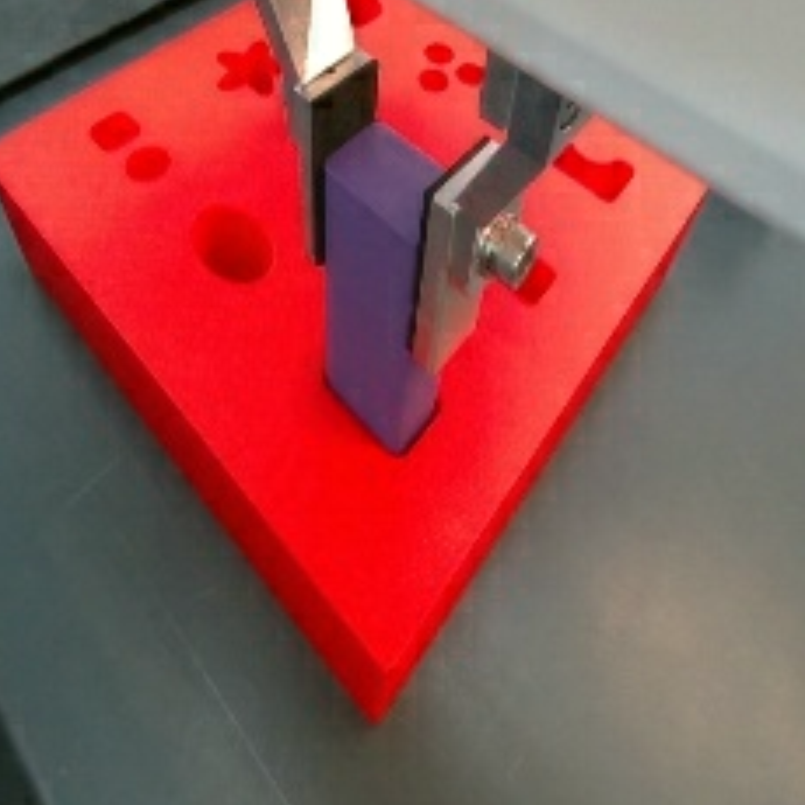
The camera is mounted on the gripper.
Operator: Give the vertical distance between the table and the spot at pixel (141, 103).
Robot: 1.9 inches
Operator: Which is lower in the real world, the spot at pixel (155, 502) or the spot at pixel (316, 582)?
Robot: The spot at pixel (155, 502)
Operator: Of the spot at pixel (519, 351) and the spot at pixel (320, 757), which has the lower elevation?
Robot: The spot at pixel (320, 757)
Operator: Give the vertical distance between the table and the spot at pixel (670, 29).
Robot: 6.4 inches
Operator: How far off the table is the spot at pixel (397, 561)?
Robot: 1.9 inches
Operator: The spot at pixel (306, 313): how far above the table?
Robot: 1.9 inches
